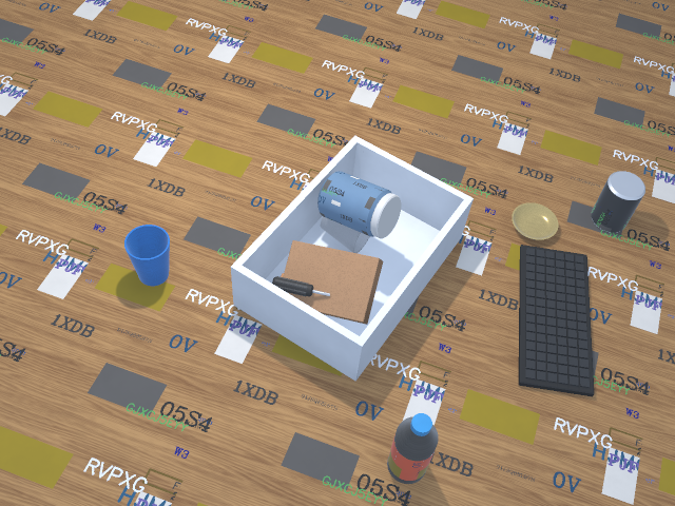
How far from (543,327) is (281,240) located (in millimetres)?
497

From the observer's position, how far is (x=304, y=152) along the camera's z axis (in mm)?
1659

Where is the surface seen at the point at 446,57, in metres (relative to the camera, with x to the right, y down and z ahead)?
(0.256, -0.459, 1.866)

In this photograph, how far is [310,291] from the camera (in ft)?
4.47

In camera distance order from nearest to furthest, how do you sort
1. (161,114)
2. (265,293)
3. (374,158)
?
(265,293) → (374,158) → (161,114)

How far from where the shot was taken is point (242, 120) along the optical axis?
66.95 inches

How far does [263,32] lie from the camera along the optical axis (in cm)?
187.3

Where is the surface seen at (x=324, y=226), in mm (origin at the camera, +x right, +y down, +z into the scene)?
(-24, -50, 1494)

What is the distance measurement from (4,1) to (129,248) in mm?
847

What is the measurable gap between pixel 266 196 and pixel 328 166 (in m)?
0.17

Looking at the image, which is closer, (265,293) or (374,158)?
(265,293)

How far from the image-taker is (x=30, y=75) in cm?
173.7

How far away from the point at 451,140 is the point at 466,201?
0.971 feet

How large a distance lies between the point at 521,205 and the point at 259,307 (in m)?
0.58

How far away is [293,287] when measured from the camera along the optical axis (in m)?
1.36

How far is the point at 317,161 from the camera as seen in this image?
1646 millimetres

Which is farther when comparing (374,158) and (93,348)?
(374,158)

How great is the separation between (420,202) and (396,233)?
0.07 metres

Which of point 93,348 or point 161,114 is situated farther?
point 161,114

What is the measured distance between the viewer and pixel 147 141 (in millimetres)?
1647

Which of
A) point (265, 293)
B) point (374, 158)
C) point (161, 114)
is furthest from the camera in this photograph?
point (161, 114)

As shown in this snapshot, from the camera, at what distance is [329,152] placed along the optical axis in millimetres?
1664

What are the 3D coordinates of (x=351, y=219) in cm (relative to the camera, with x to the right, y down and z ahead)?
(2.5, -5.8, 139.4)
